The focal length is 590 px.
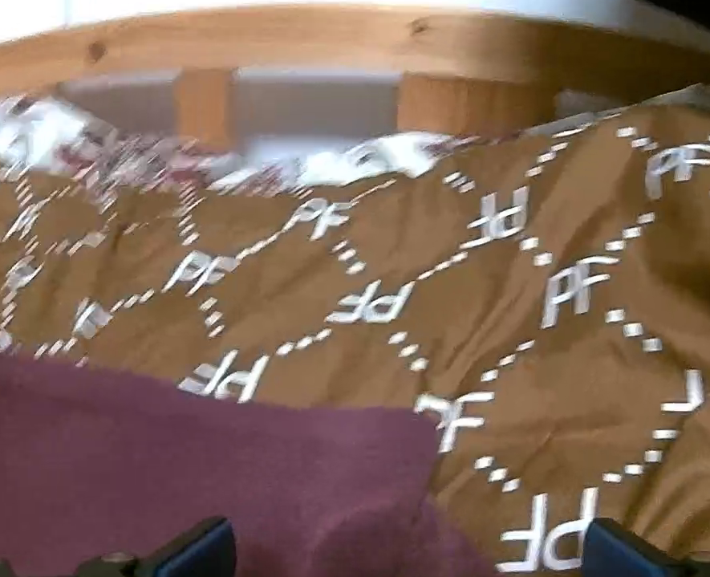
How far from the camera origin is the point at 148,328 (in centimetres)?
28.3

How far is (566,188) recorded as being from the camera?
25.2cm

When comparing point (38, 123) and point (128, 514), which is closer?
point (128, 514)

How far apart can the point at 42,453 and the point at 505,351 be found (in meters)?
0.203

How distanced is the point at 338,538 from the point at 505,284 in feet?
0.433

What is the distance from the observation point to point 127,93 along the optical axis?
0.498m

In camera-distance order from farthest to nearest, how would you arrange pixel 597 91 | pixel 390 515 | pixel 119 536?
pixel 597 91
pixel 119 536
pixel 390 515

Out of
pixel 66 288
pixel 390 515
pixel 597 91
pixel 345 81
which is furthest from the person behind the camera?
pixel 345 81

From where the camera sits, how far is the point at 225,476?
209mm

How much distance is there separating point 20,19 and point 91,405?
533 mm

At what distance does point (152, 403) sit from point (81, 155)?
32.0 cm

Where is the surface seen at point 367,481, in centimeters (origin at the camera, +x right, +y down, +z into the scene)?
(0.4, 6.1, 18.3)

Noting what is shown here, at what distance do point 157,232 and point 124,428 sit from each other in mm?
138

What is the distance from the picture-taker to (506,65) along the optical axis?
16.29 inches

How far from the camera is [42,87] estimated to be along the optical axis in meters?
0.500

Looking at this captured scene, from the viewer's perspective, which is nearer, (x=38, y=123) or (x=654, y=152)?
(x=654, y=152)

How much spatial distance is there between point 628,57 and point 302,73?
253mm

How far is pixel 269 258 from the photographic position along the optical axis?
1.004 ft

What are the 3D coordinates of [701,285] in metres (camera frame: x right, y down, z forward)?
(0.120, -0.005, 0.183)

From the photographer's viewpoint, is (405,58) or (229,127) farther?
(229,127)

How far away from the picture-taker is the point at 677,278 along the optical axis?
194 mm

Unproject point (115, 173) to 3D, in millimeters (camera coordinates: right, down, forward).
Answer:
(-190, -95, 443)

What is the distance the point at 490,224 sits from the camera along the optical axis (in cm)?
27.6
